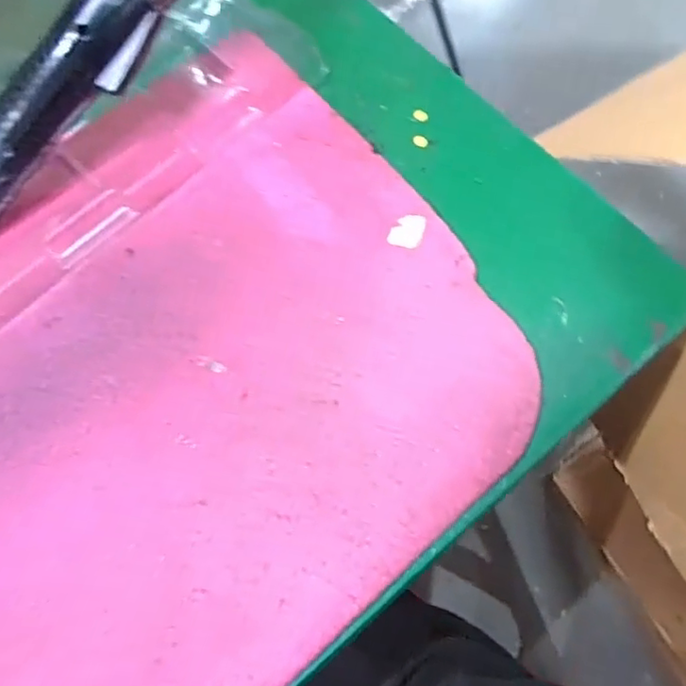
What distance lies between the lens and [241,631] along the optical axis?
0.299 m

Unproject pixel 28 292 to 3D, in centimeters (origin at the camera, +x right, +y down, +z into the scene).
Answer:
(-17.5, -2.9, 37.1)

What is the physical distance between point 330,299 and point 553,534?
0.825 meters

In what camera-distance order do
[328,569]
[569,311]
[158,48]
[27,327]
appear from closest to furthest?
1. [328,569]
2. [569,311]
3. [27,327]
4. [158,48]

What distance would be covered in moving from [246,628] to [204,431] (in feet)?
0.320

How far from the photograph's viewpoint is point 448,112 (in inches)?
15.35

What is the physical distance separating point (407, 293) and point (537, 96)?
1.310 metres

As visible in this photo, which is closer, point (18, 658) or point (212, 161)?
point (18, 658)

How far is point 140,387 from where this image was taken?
1.140 ft

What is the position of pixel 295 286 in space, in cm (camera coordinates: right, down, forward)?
(-2.6, -3.3, 35.7)

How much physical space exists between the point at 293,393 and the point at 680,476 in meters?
0.293

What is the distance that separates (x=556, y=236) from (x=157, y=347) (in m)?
0.237

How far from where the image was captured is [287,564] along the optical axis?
0.305 m

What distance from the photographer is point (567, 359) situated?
1.072 feet

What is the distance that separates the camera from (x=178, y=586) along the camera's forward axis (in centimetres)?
31.1

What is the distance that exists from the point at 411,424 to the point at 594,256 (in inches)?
5.72

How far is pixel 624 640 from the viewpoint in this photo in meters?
0.893

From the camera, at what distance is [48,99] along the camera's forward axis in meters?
0.355

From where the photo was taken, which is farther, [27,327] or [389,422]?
[27,327]

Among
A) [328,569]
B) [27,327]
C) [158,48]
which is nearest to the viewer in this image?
[328,569]

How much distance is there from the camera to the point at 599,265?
336 millimetres

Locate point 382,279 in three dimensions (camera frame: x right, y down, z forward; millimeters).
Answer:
(24, -36, 349)

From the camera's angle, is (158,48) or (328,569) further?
(158,48)
